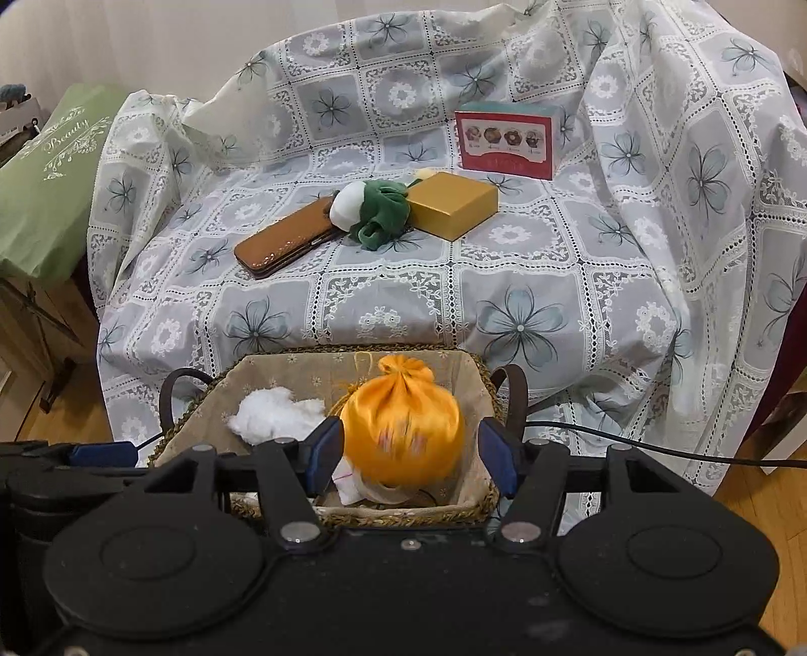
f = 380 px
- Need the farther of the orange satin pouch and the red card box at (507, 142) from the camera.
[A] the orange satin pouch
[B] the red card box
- [B]
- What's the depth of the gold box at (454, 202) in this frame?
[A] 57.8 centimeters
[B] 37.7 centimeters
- [B]
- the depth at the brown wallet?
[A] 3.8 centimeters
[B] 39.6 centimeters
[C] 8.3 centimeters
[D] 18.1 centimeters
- [B]
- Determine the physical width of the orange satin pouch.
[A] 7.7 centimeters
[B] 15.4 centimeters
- [A]
